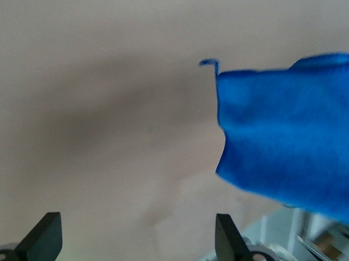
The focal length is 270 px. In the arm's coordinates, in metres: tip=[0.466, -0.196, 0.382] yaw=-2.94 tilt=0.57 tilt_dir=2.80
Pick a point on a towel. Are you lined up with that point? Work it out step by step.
Towel: at (302, 132)
Spot straight below the gripper: (42, 94)
Error right in the image ≈ 0.199 m
Error up in the image ≈ 0.009 m (measured parallel to the ground, though from here the point appears below the landing spot)
Image right, in the arm's axes = (cos(yaw), sin(yaw)) = (cos(-2.94), sin(-2.94)) = (-0.980, -0.200)
Image up, in the arm's axes = (-sin(yaw), cos(yaw)) = (0.200, -0.980)
Move = error right × image right + error up × image up = 0.199 × (-0.980, -0.200) + 0.009 × (0.200, -0.980) = (-0.193, -0.049) m
Target = tip + move = (0.466, -0.196) + (-0.193, -0.049) = (0.273, -0.245) m
Distance to move = √((-0.193)² + (-0.049)²) = 0.199 m
Lined up (within 0.02 m)? 0.199 ≥ 0.02, so no
